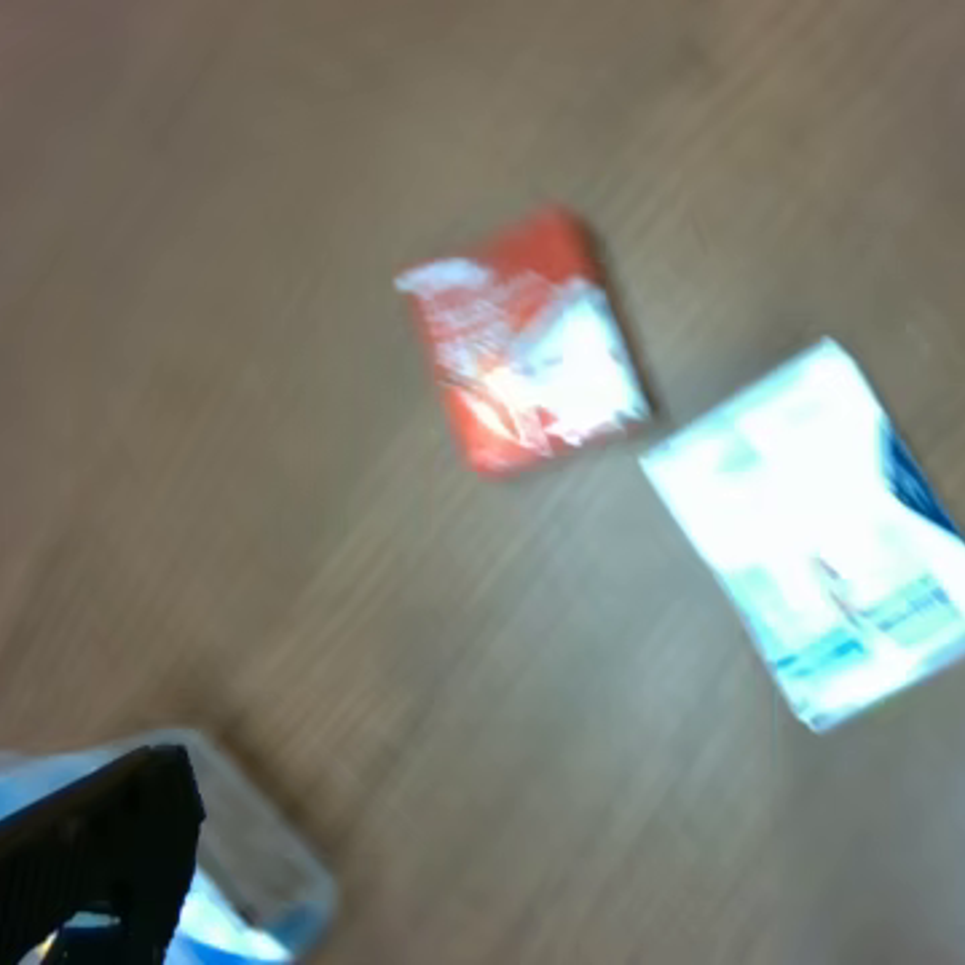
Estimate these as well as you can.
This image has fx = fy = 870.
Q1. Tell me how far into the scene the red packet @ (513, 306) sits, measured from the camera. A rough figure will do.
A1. 33 centimetres.

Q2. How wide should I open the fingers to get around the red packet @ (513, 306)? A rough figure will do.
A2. 7 centimetres.

